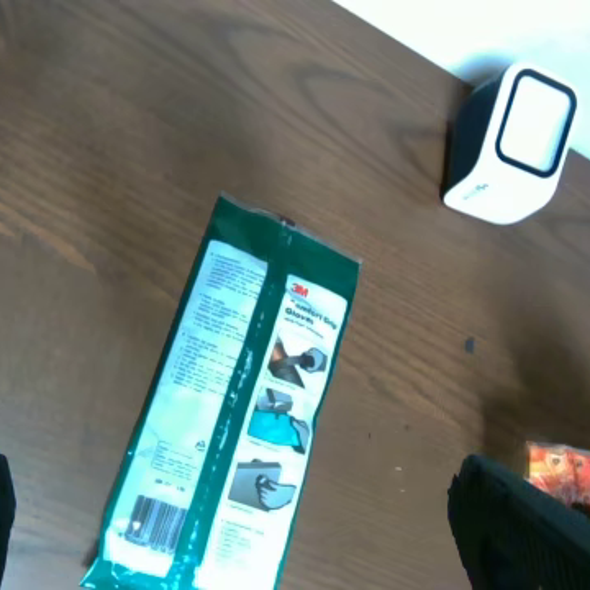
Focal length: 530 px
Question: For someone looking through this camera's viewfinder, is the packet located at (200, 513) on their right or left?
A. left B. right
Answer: A.

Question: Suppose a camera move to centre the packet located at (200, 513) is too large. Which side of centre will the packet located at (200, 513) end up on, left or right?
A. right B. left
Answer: A.

